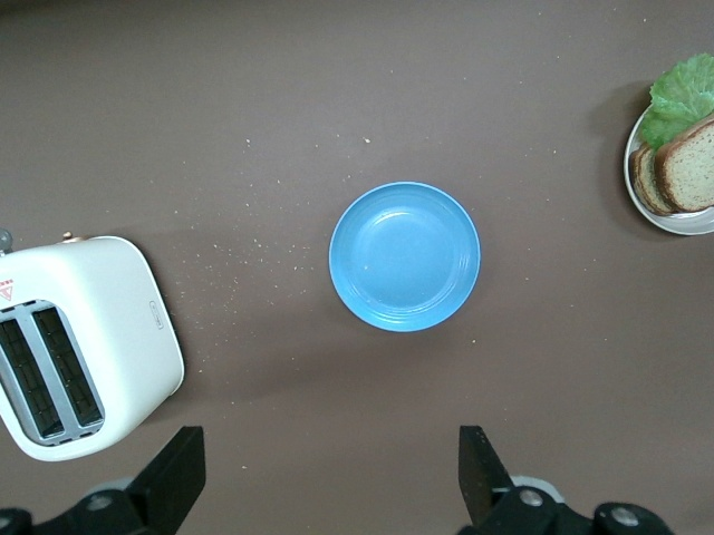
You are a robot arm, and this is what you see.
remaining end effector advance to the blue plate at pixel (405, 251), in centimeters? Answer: roughly 42.3 centimeters
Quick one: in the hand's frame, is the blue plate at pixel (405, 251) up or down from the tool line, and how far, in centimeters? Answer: 5.4 centimeters up
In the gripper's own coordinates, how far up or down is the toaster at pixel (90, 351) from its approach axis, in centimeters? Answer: 4.0 centimeters down
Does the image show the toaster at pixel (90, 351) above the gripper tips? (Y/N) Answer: Y
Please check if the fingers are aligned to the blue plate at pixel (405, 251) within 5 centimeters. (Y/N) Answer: N
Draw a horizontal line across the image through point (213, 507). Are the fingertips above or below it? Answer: above
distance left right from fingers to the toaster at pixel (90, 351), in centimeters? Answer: 26.0 centimeters to the left
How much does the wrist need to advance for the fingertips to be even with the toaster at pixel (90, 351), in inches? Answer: roughly 10.3 inches
